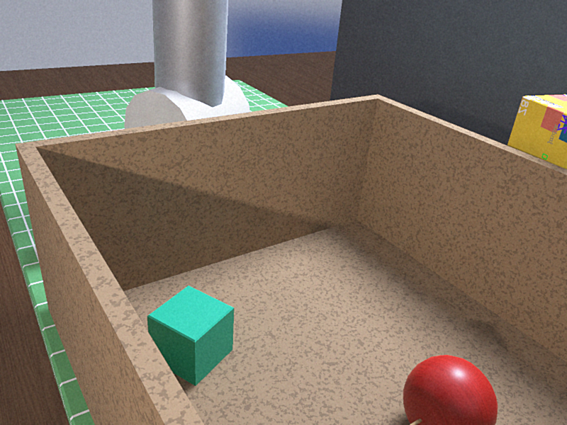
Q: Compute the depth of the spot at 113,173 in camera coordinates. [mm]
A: 443 mm
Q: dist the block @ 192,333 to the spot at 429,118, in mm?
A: 336 mm
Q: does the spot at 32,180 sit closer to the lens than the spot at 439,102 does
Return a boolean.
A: true
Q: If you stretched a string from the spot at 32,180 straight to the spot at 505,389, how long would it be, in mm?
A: 419 mm
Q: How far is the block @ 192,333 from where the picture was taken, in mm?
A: 391 mm
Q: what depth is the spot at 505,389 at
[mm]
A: 431 mm
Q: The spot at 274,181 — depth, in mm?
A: 557 mm
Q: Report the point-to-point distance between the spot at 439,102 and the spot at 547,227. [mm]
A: 746 mm
